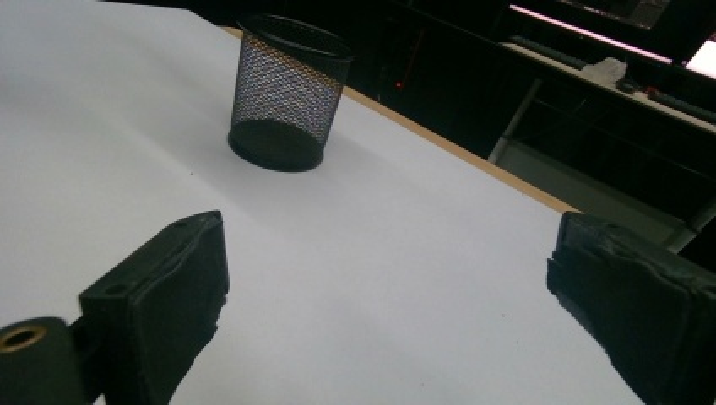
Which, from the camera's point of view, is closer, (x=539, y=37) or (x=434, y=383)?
(x=434, y=383)

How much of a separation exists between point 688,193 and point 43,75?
1.859 meters

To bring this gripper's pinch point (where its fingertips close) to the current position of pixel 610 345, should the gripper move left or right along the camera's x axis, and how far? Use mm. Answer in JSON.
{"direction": "right", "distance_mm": 40}

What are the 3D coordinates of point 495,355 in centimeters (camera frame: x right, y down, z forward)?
(7.7, 8.6, 20.4)

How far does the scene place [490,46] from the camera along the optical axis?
1056 millimetres

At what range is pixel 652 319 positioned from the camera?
6.2 cm

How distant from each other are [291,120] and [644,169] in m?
1.673

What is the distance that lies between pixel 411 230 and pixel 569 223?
20.2cm

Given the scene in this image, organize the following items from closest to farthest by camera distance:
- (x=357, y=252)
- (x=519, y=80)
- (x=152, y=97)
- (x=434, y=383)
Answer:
(x=434, y=383)
(x=357, y=252)
(x=152, y=97)
(x=519, y=80)

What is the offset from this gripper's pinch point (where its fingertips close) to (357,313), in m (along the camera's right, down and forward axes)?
(-0.009, 0.054, 0.087)

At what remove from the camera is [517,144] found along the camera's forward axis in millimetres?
1632

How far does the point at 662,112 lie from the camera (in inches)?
35.47

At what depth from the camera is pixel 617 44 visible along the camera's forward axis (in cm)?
130.8

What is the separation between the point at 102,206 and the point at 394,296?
0.175m

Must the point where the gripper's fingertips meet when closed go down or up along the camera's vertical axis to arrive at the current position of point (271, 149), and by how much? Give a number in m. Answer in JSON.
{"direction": "up", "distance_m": 0.047}

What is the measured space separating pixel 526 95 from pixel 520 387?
1.568 meters

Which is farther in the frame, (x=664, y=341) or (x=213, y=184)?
(x=213, y=184)

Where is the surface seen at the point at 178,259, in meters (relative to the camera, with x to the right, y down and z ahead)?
(-0.033, 0.011, 0.068)

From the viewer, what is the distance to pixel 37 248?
17.3 cm

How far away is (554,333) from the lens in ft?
0.767

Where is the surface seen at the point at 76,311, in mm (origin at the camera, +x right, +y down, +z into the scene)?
(-119, 46, 154)

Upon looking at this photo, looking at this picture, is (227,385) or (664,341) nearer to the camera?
(664,341)

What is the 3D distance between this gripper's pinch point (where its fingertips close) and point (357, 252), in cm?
13.2

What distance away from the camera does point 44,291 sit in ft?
0.517

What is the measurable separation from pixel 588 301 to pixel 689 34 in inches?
64.91

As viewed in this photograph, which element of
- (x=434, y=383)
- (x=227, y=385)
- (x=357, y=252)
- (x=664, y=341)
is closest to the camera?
(x=664, y=341)

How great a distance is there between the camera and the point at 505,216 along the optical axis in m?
0.350
